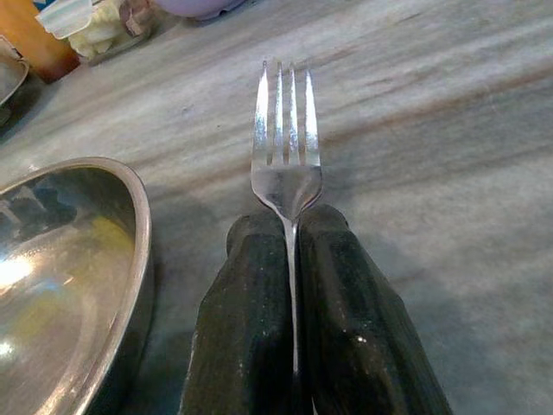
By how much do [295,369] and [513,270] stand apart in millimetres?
61

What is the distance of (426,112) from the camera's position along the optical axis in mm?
136

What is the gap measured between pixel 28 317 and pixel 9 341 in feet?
0.04

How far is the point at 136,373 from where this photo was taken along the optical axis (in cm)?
10.7

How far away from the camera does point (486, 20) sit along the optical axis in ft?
0.53

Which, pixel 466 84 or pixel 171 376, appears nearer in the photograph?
pixel 171 376

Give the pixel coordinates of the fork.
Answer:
(287,143)

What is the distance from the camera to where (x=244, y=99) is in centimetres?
20.3

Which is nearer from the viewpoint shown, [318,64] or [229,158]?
[229,158]

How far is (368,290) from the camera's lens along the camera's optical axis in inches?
2.50

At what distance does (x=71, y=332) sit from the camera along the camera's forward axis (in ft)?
0.41

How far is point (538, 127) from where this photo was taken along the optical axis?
112 millimetres

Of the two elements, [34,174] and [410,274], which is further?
[34,174]

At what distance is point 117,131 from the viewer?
0.25 m

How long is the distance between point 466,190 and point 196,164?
0.400ft

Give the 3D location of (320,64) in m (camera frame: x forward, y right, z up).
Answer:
(0.194, 0.024, 0.076)

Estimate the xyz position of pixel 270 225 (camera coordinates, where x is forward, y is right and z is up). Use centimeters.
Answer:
(8.5, -0.2, -0.6)

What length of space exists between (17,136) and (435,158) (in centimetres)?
38.3
